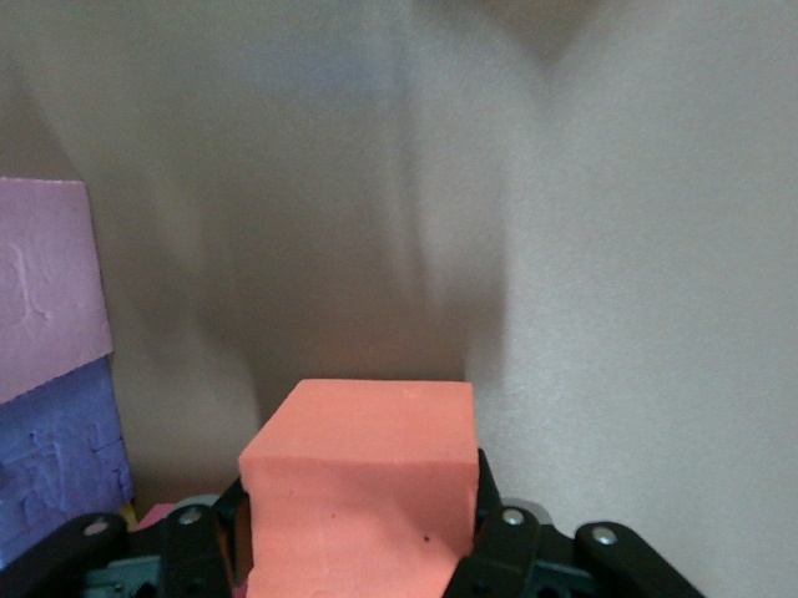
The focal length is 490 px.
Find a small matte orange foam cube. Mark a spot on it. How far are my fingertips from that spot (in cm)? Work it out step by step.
Where the fingertips would meet: pixel (372, 486), depth ≈ 16.4 cm
Small matte orange foam cube: pixel (362, 470), depth ≈ 11.9 cm
Forward = object depth − fingertip depth = 11.9 − 16.4 = -4.5 cm
Right of the fingertips ≈ 0.0 cm
Down from the fingertips ≈ -2.1 cm
Distance = √(forward² + right² + down²) = √((-4.5)² + 0.0² + (-2.1)²) = 5.0 cm
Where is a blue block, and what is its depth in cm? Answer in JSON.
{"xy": [65, 470], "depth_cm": 15.8}
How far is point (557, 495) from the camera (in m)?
0.186
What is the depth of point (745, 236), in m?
0.162
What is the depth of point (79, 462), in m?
0.164
